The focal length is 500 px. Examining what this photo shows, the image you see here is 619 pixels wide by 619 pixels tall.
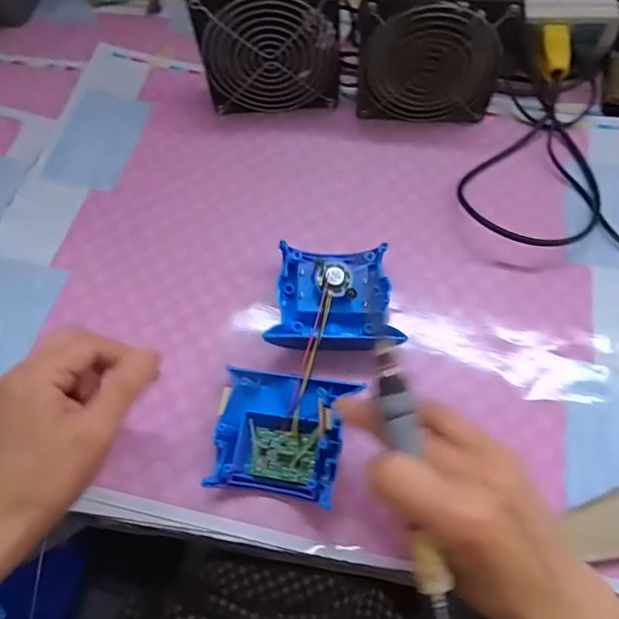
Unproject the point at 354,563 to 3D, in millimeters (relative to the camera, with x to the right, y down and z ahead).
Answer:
(27, 156, 315)

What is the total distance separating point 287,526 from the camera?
1.067ft

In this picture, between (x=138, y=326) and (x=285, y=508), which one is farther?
(x=138, y=326)

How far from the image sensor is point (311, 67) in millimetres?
434

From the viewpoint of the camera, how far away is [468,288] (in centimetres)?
39.5

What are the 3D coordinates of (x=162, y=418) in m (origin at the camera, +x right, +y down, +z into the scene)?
(-0.104, 0.077, 0.361)

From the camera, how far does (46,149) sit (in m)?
0.464

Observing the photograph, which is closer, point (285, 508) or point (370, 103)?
point (285, 508)

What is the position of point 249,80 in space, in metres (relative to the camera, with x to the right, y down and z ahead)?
(-0.054, -0.206, 0.446)

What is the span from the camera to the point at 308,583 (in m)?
0.461

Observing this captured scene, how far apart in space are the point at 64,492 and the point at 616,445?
0.338 metres

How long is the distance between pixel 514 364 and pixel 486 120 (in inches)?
9.36

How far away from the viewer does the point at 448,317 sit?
0.384 meters

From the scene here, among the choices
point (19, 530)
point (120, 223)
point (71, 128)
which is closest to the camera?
point (19, 530)

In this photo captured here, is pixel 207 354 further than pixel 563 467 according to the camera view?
Yes

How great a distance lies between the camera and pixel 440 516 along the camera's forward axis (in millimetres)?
227

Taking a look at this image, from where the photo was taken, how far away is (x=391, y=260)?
1.320 feet

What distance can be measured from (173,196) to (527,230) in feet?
0.987

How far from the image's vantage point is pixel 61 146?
0.468 meters

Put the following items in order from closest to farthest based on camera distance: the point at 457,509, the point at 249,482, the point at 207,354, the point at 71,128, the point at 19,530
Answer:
the point at 457,509
the point at 19,530
the point at 249,482
the point at 207,354
the point at 71,128

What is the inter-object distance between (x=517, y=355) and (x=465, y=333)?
0.039 meters

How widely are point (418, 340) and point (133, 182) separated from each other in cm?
28.2

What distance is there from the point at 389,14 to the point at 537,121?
0.170 m
